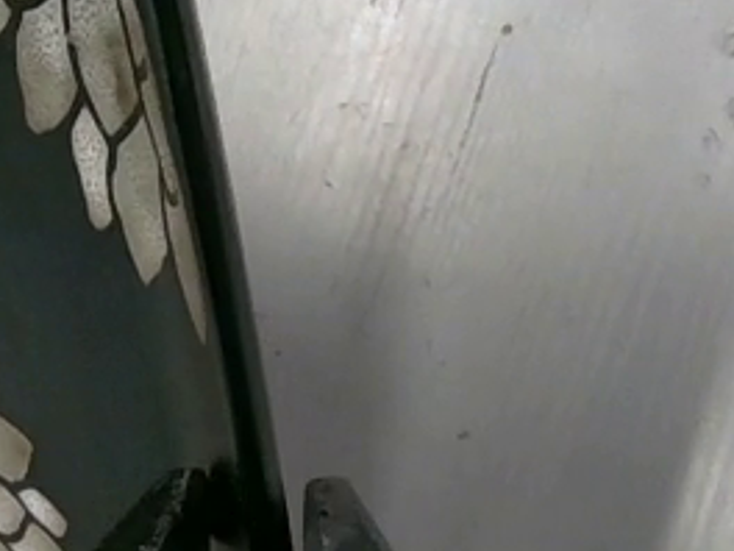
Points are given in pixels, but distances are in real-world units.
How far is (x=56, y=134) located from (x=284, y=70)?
128mm

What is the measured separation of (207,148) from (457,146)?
0.13 meters

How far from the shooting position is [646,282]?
0.23 metres

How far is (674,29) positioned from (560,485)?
9.7cm

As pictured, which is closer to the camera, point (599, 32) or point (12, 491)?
point (12, 491)

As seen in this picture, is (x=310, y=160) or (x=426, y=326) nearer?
(x=426, y=326)

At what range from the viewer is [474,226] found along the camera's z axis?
0.24 metres

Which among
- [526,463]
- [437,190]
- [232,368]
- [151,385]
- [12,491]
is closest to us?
[232,368]

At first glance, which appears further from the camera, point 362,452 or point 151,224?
point 362,452

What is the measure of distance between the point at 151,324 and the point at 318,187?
115 mm

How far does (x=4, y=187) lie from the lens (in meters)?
0.16

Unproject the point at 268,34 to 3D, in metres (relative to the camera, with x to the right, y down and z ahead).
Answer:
(-0.025, -0.060, 0.278)

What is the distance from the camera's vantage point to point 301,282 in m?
0.26

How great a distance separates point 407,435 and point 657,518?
5.6 centimetres

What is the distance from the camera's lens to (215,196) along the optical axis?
0.415 feet

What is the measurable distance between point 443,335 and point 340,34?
8.0 centimetres

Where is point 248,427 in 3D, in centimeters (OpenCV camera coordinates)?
(-1.4, 1.8, 13.0)

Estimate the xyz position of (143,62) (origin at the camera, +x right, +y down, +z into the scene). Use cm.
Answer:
(-2.7, -2.5, 13.0)

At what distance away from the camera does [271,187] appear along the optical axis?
26.7cm

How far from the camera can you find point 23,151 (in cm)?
15.7

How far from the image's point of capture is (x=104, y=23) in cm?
13.6

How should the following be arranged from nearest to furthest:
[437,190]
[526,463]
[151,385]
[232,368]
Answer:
[232,368]
[151,385]
[526,463]
[437,190]

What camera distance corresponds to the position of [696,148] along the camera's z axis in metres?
0.23
